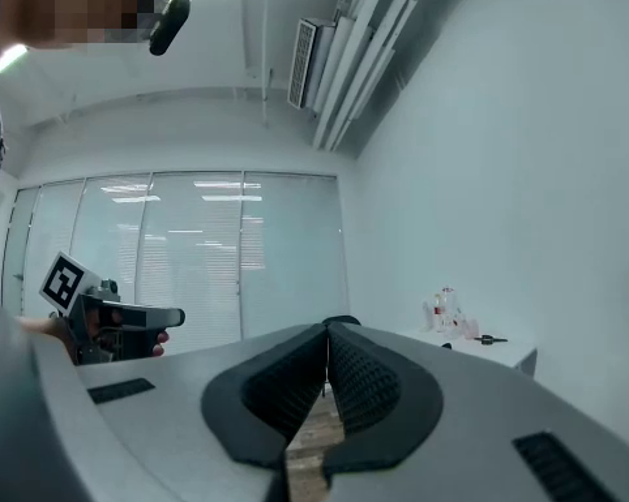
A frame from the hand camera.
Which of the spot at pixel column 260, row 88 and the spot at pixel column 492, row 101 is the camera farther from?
The spot at pixel column 260, row 88.
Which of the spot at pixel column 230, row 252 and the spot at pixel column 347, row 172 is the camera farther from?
The spot at pixel column 347, row 172.
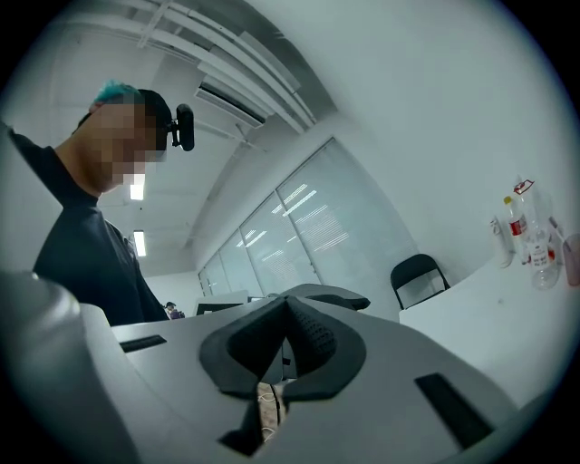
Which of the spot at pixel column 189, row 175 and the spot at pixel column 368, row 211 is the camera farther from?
The spot at pixel column 189, row 175.
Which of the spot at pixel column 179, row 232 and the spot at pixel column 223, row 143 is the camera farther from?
The spot at pixel column 179, row 232.
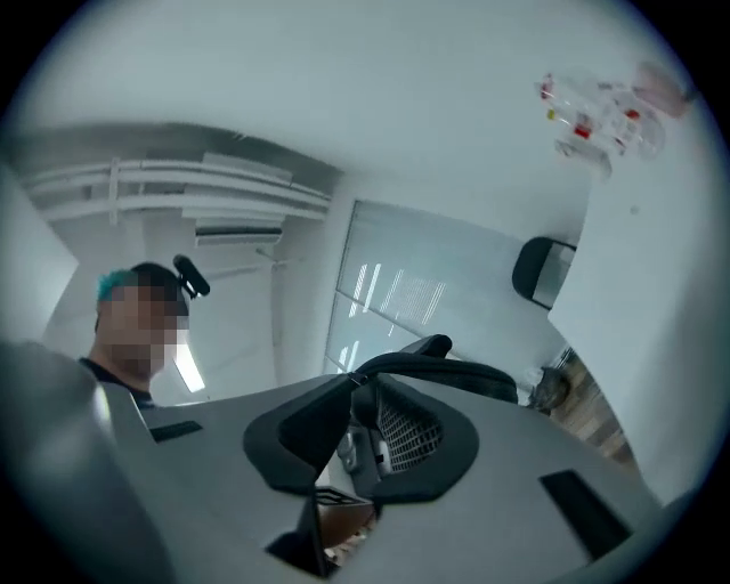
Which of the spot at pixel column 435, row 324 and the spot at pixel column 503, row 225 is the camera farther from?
The spot at pixel column 435, row 324.
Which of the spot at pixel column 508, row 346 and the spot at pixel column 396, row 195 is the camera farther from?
The spot at pixel column 396, row 195.
